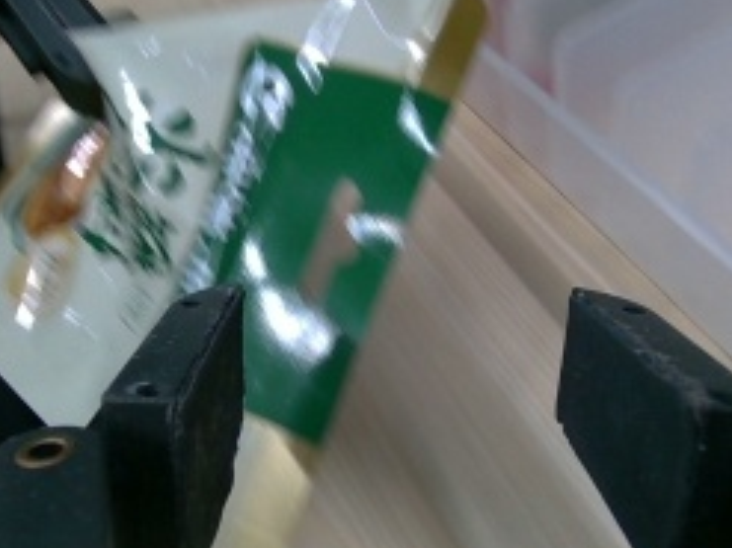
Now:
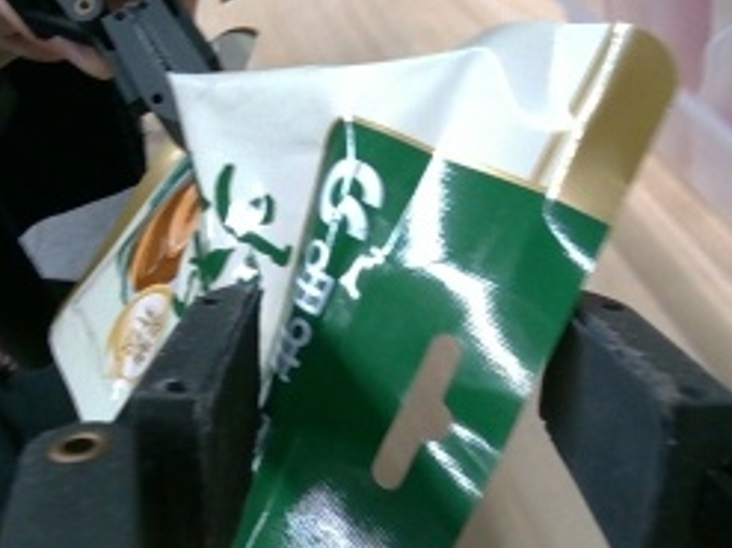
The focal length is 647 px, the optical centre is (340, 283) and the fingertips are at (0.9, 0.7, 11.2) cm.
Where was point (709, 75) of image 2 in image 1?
[512, 38]
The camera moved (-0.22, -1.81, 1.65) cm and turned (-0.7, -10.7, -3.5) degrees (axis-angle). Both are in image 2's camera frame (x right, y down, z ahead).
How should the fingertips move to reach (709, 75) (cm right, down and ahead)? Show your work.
In image 1: (512, 38)
Lens distortion: small
Without the rotation = (512, 38) rotated by (0.7, 10.7, 3.5) degrees = (668, 26)
Parallax in y = 26 − 75 = -49 px
Pixels from centre = 26 − 283 = -257 px
Depth = (focal length × move down − pixels from centre × move ahead) ÷ parallax = (647 × (-1.81) − (-257) × 1.65) ÷ (-49) = (-1171.07 − (-424.05)) ÷ (-49) = -747.02 ÷ (-49) = 15.2 cm
Right of the camera ≈ 8.8 cm
Down from the camera ≈ -5.0 cm
From the fingertips = (right, down, depth) − fingertips = (8.8, -5.0, 15.2) − (0.9, 0.7, 11.2) = (7.9, -5.7, 4.0) cm
If I closed now, would that point be between the fingertips? no
